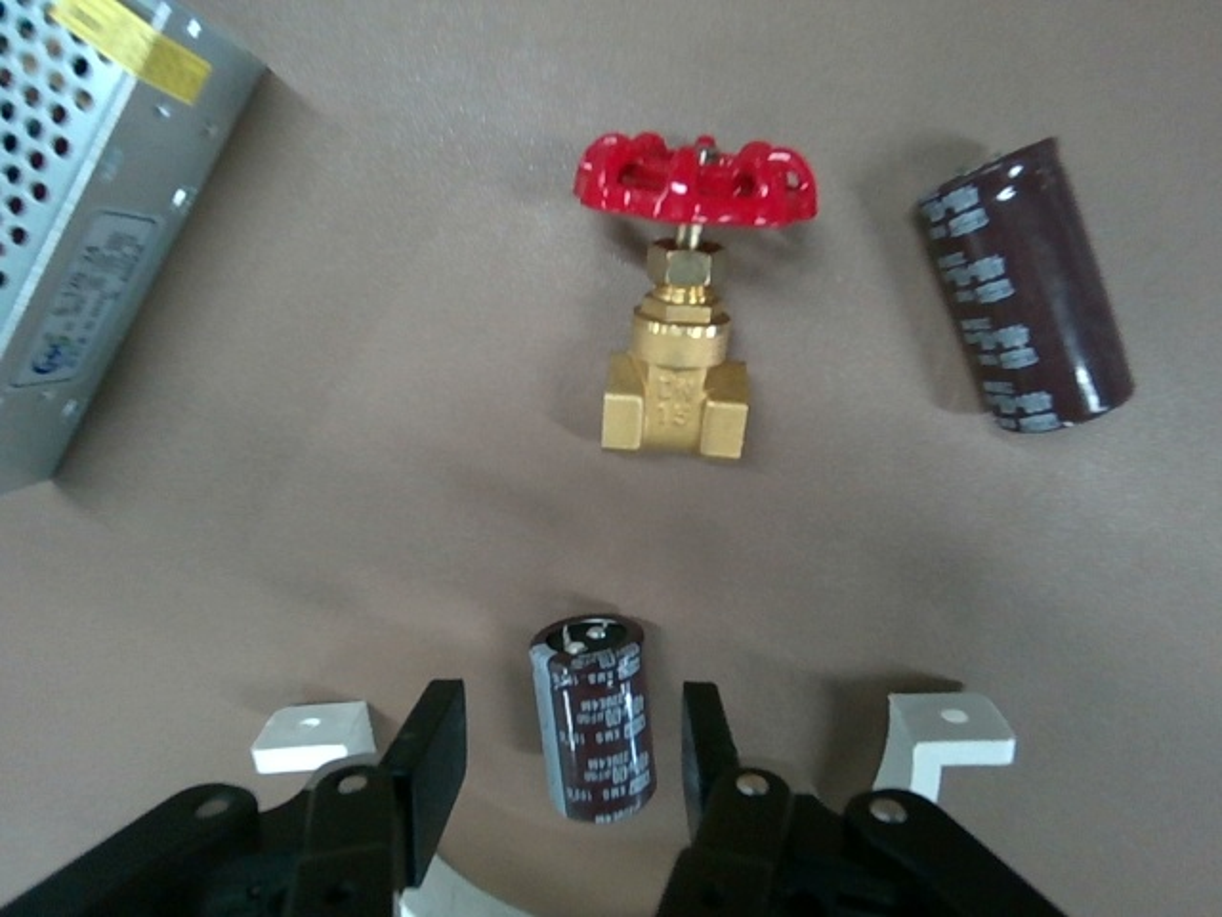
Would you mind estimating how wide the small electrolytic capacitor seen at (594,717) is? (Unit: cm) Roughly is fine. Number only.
3
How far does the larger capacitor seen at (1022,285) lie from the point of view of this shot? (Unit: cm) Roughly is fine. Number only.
16
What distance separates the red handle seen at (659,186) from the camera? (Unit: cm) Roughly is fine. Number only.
15
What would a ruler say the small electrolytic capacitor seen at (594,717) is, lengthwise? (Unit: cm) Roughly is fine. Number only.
5
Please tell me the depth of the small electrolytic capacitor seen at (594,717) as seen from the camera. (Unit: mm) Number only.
185
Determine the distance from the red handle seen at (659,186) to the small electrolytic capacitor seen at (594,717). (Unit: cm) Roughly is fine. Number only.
13
